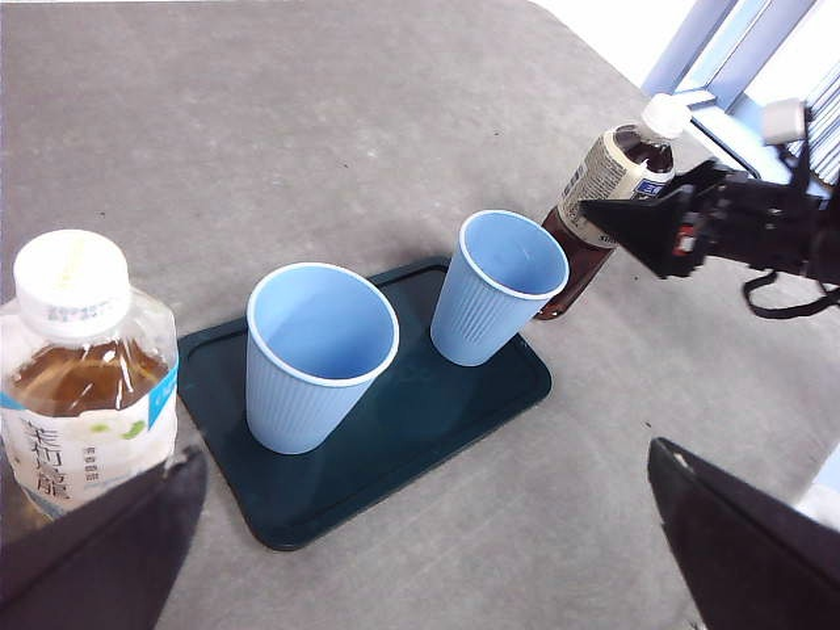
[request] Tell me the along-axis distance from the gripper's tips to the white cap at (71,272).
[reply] ~6.8 centimetres.
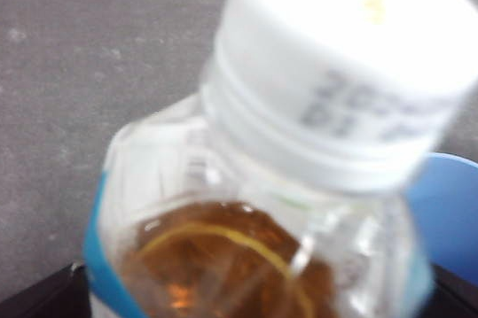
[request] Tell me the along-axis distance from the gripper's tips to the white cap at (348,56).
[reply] ~26.8 centimetres.
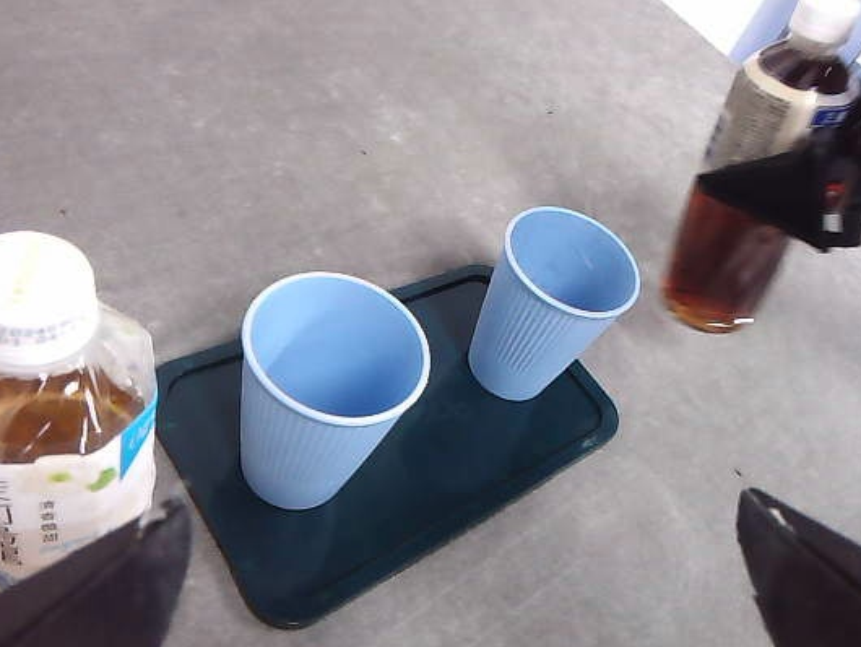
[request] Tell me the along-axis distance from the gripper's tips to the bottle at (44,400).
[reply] ~7.2 centimetres.
